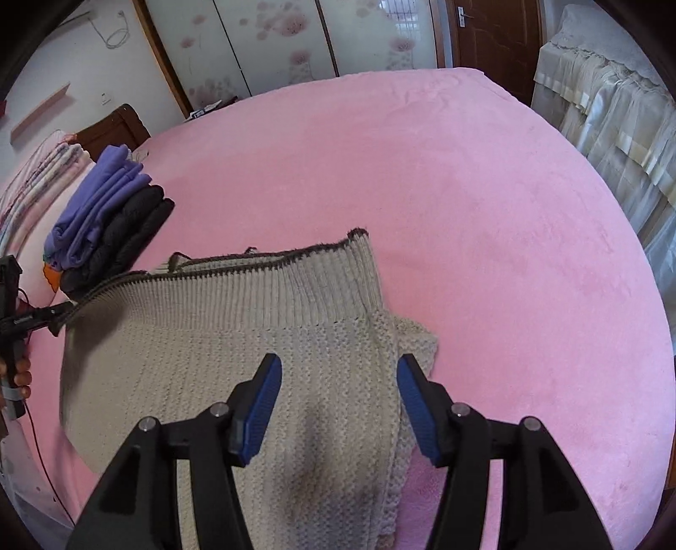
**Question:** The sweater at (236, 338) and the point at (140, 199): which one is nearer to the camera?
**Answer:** The sweater at (236, 338).

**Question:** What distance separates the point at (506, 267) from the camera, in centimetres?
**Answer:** 19.3 cm.

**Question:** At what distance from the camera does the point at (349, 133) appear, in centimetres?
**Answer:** 40.6 cm.

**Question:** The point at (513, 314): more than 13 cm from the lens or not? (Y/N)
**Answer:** Y.

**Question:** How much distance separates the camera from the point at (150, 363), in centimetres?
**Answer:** 20.6 cm.

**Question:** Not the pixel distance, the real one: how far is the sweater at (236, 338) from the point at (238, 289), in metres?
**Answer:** 0.042 m.

